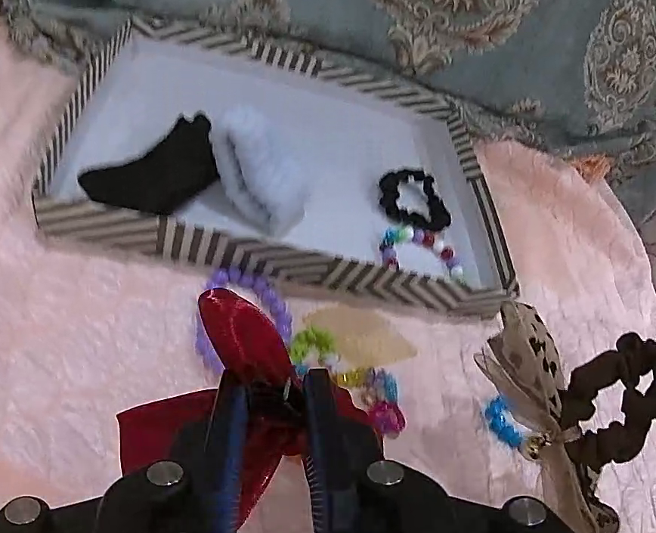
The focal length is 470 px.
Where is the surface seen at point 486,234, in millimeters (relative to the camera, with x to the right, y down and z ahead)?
(132, -26, 370)

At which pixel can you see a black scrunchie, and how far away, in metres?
[413, 203], 0.386 metres

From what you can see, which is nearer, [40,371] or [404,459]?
[40,371]

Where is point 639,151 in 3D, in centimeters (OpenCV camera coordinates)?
(50.1, -17.8, 60.1)

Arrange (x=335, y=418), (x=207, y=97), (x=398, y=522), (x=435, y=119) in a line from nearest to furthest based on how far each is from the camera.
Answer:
(x=398, y=522)
(x=335, y=418)
(x=207, y=97)
(x=435, y=119)

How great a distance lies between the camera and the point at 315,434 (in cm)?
9.4

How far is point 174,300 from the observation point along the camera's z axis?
25.0 centimetres

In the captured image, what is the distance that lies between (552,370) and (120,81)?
0.373 metres

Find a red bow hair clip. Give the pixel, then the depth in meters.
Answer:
[236,336], 0.125 meters

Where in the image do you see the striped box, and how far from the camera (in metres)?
(277, 268), 0.277 metres

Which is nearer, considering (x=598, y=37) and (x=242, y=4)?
(x=242, y=4)

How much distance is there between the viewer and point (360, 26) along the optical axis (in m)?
0.424

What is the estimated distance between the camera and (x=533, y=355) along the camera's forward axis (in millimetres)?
205

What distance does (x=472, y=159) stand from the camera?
0.405m

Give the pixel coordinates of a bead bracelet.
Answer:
(417,245)

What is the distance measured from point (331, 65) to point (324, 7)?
0.226 ft

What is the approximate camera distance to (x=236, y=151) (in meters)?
0.278

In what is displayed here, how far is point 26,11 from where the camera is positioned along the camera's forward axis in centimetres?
32.7

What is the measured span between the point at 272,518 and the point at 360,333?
0.129 meters

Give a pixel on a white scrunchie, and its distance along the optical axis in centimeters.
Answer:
(258, 173), 28.6 centimeters

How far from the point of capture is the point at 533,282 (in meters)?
0.390

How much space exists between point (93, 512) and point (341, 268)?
22.1 centimetres
